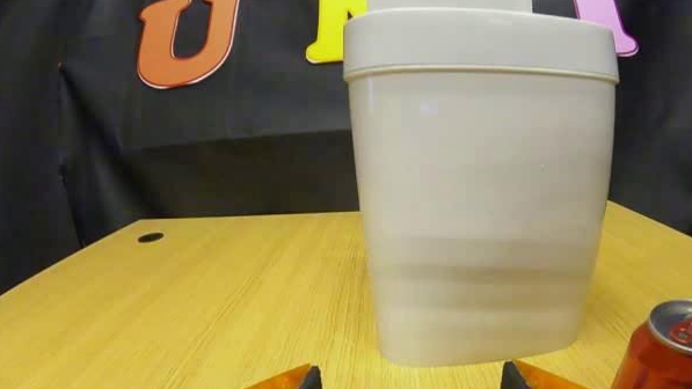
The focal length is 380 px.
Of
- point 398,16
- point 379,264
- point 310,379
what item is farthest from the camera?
point 379,264

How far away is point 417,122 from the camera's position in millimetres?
221

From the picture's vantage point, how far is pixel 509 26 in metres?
0.20

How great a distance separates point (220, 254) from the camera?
566mm

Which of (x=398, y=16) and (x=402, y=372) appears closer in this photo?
(x=398, y=16)

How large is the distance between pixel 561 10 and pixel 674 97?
0.36m

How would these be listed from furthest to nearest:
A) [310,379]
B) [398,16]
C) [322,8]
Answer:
[322,8]
[398,16]
[310,379]

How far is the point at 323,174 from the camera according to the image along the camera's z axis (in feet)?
2.62

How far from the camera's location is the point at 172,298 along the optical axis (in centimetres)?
41.6

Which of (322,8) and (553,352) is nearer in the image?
(553,352)

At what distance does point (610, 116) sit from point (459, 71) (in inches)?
4.60

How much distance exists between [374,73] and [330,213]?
0.56 meters

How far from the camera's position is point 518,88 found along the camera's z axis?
0.674 feet

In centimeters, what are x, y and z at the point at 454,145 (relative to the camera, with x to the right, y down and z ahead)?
(6.6, -3.5, 22.0)

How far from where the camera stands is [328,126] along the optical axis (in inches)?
30.90

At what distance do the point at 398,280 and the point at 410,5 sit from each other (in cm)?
35.6

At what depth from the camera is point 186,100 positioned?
81.0 cm

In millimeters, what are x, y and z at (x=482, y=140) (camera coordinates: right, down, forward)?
(84, -39, 217)

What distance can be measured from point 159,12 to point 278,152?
58.6 cm

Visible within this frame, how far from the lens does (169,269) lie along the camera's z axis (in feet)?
1.68

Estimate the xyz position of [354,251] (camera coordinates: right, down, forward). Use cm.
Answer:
(1.1, 9.7, 54.9)

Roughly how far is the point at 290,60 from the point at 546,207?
0.71 metres

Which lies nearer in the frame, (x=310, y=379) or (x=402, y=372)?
(x=310, y=379)
